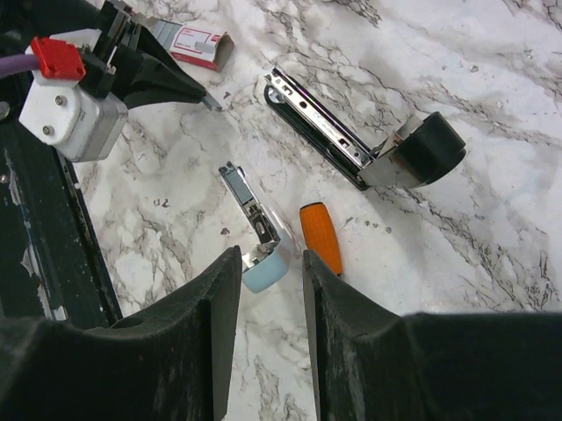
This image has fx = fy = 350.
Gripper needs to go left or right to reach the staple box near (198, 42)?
left

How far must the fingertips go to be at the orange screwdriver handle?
0.15 metres

